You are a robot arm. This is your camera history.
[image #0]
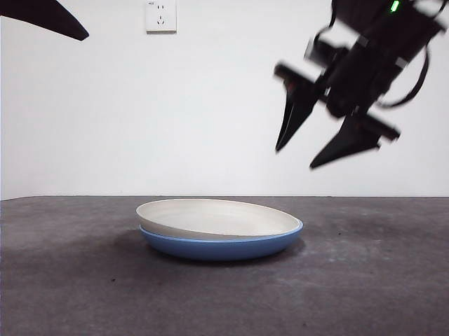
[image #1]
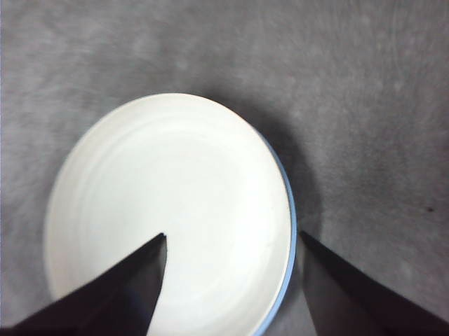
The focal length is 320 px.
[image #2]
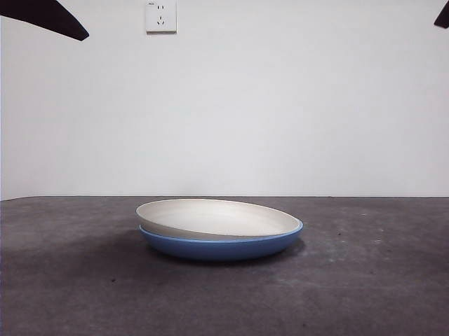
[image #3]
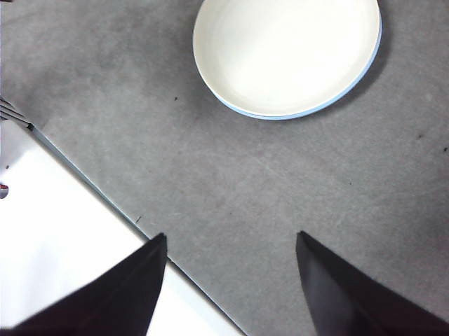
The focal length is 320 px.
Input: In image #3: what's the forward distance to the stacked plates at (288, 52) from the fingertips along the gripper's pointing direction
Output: 29 centimeters
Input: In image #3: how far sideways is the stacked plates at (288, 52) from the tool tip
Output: right by 7 centimeters
